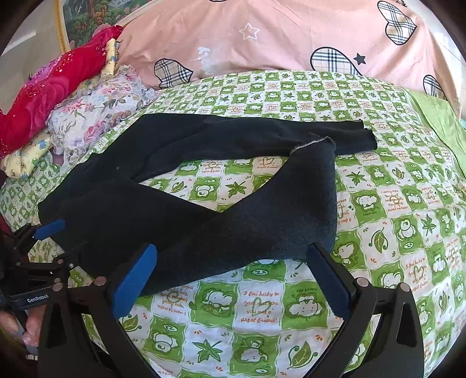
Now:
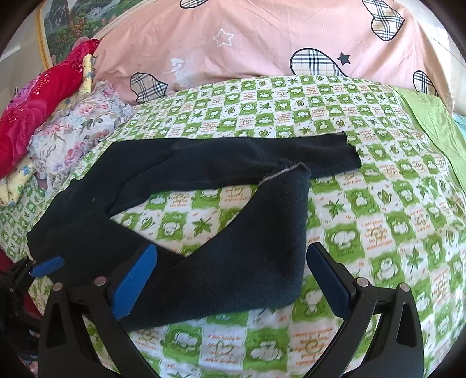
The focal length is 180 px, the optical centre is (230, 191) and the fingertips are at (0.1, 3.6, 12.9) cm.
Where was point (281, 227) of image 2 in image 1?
[315, 185]
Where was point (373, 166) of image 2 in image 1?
[387, 150]
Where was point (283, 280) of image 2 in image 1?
[321, 229]
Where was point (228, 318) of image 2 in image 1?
[266, 273]
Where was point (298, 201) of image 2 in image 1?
[328, 165]
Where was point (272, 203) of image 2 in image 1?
[304, 166]
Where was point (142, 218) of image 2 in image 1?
[172, 183]
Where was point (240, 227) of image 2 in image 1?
[276, 186]
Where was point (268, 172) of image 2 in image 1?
[298, 143]
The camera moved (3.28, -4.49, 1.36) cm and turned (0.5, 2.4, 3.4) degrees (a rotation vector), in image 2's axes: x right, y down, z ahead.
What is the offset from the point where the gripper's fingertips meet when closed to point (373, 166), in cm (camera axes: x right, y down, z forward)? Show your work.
Same point in image 1: (387, 150)
Lens distortion: too large to triangulate
Estimated depth ~ 20.5 cm
Right of the camera ~ 21.5 cm
Down from the camera ~ -3.8 cm
From the fingertips = (right, down, depth) - fingertips = (21.5, -3.8, 20.5) - (0.1, 3.6, 12.9) = (21.4, -7.4, 7.6) cm
Between the fingers? no
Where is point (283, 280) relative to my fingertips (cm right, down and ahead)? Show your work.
Same point in image 1: (321, 229)
Lens distortion: too large to triangulate
Estimated depth ~ 13.5 cm
Right of the camera ~ 4.5 cm
Down from the camera ~ 7.6 cm
From the fingertips = (right, down, depth) - fingertips = (4.5, 7.6, 13.5) - (0.1, 3.6, 12.9) = (4.4, 4.0, 0.6) cm
Between the fingers? no
